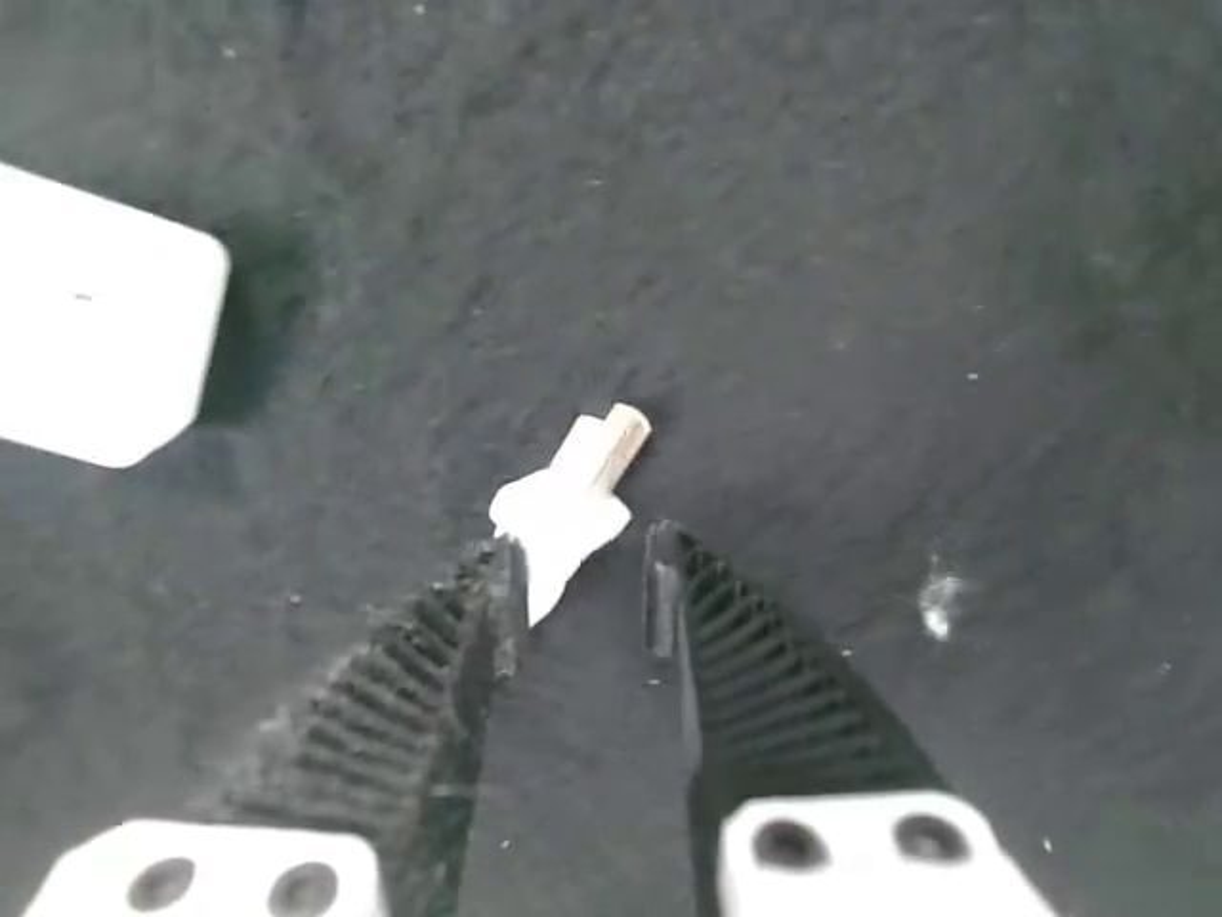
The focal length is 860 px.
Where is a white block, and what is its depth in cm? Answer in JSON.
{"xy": [96, 344], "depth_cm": 10.7}
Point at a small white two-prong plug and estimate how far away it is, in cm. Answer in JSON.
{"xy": [558, 512], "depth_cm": 12.8}
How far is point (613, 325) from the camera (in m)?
0.128
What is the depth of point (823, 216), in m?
0.126
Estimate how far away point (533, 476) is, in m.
0.133
